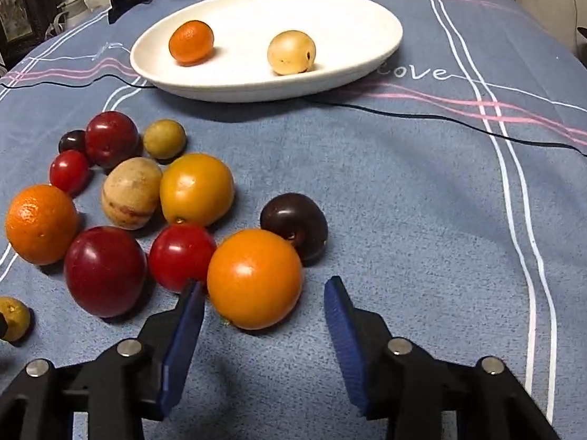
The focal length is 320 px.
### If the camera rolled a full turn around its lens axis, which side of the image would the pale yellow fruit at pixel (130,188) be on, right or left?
left

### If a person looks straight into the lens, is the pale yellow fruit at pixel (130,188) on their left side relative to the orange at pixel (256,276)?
no

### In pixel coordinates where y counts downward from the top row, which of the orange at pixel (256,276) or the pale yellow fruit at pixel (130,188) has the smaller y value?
the pale yellow fruit

